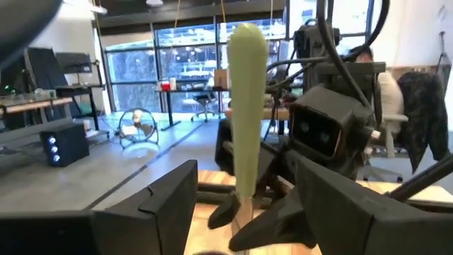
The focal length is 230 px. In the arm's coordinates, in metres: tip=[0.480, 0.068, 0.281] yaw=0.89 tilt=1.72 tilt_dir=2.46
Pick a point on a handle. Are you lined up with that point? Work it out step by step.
Handle: pixel (246, 106)
Going straight down, the gripper lands at: (249, 169)
Gap right in the image: about -0.001 m
Gap up in the image: about -0.005 m, after correcting for the viewing angle (in raw pixels, the point is above the landing spot)
Image right, in the arm's axes = (cos(yaw), sin(yaw)) = (cos(0.89), sin(0.89)) = (0.629, 0.777)
Image up, in the arm's axes = (-sin(yaw), cos(yaw)) = (-0.777, 0.629)
Move = gap right * image right + gap up * image up = -0.001 * (0.629, 0.777) + (-0.005) * (-0.777, 0.629) = (0.003, -0.004) m
Goal = tip + move = (0.480, 0.068) + (0.003, -0.004) = (0.483, 0.064) m
Length of the move = sqrt(0.003^2 + (-0.004)^2) = 0.005 m
Lined up (within 0.02 m)? 0.005 < 0.02, so yes
